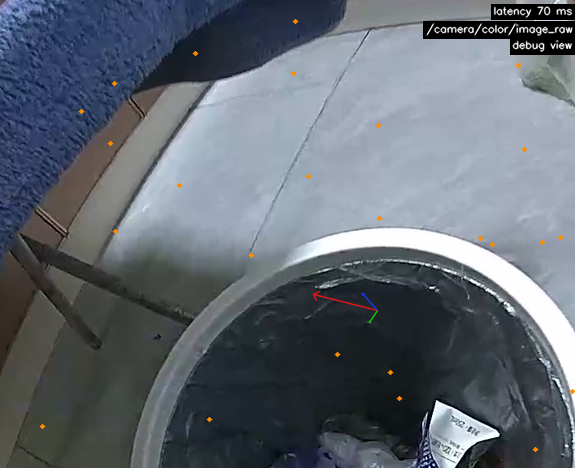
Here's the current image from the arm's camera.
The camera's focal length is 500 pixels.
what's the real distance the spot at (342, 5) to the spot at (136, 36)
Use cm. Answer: 16.3
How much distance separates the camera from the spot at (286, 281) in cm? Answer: 29.0
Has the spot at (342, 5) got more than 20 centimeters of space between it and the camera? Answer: Yes.
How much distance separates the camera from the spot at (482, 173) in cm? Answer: 61.8
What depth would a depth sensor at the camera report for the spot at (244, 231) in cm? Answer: 74.7
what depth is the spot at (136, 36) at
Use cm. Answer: 23.1
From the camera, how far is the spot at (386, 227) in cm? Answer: 63.0
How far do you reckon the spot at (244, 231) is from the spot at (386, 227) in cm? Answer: 22.0
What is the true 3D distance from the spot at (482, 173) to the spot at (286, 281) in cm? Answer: 42.6
